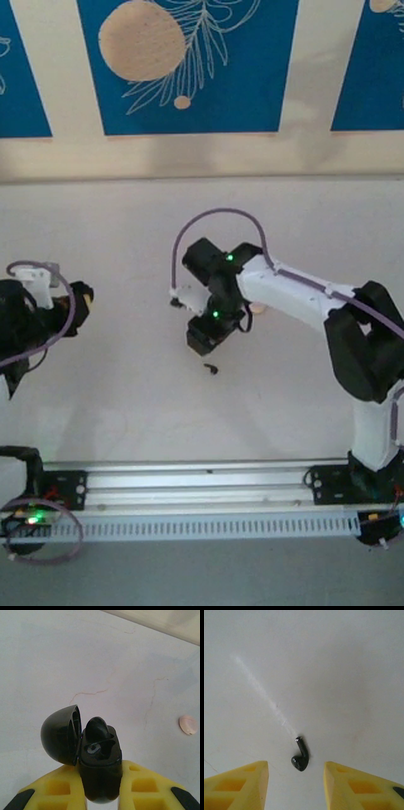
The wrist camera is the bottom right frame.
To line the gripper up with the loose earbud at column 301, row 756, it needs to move 0.006 metres right.
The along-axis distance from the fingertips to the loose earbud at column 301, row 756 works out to 0.051 metres.
